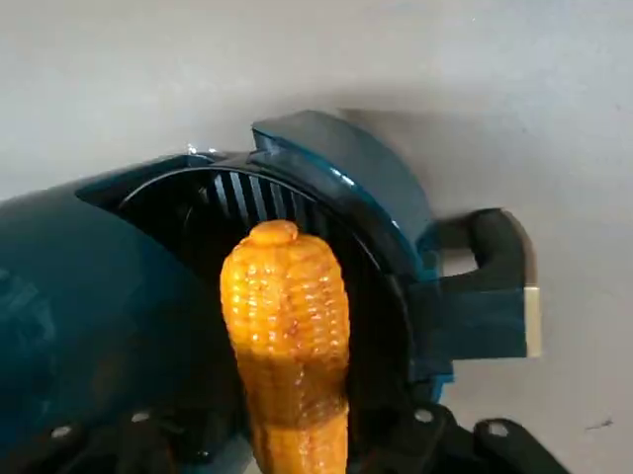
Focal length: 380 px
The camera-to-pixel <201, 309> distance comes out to 18.3 centimeters.
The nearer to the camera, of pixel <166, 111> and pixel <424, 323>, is pixel <424, 323>.
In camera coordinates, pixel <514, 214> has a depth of 26.1 centimeters.
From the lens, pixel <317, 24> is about 25.5 centimeters away.
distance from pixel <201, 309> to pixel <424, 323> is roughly 10.5 centimeters
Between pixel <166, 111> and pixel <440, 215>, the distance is 23.3 centimeters.
